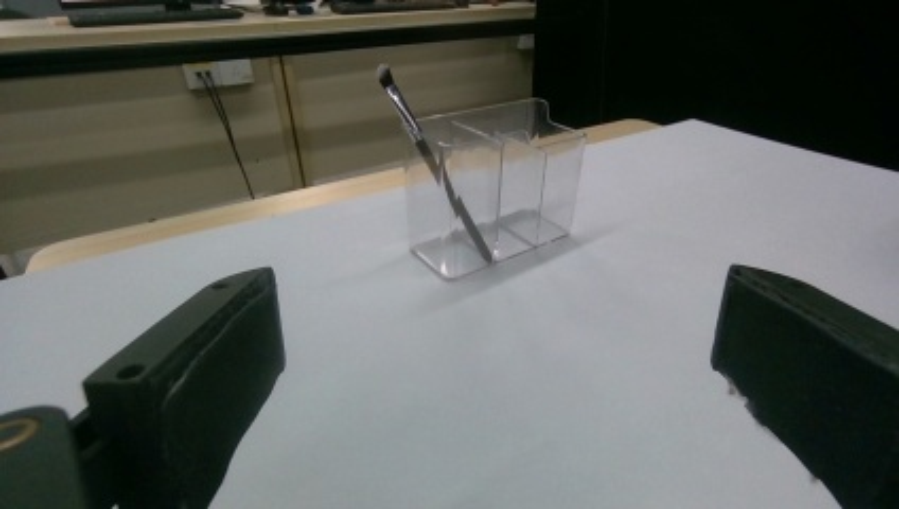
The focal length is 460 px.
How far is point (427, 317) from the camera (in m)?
0.29
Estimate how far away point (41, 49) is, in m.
0.80
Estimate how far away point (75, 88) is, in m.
1.09
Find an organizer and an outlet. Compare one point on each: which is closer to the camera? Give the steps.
Organizer: pixel (507, 153), depth ≈ 30.1 cm
Outlet: pixel (232, 71), depth ≈ 124.7 cm
Comparison: 30.1 < 124.7
Answer: organizer
